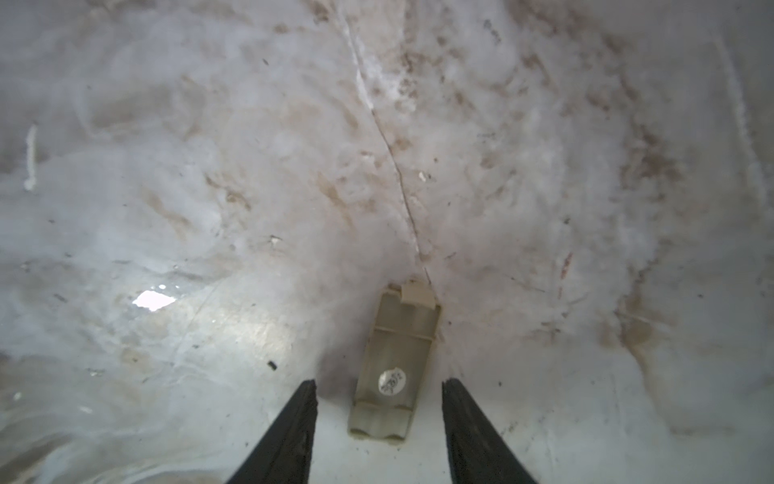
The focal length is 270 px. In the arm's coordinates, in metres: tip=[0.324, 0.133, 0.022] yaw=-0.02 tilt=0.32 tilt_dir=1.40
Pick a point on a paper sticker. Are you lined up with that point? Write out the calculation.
Paper sticker: at (392, 382)
Spot straight below the gripper: (376, 385)
Error right in the image: about 0.005 m
Error up in the image: about 0.000 m
Image right, in the arm's axes = (cos(yaw), sin(yaw)) = (cos(-0.02), sin(-0.02)) = (1.000, -0.020)
Image up, in the arm's axes = (-sin(yaw), cos(yaw)) = (0.020, 1.000)
Move = error right * image right + error up * image up = 0.005 * (1.000, -0.020) + 0.000 * (0.020, 1.000) = (0.005, 0.000) m
Goal = tip + move = (0.324, 0.133) + (0.005, 0.000) = (0.329, 0.133) m
Length of the move = sqrt(0.005^2 + 0.000^2) = 0.005 m
Lined up (within 0.02 m)? 0.005 < 0.02, so yes
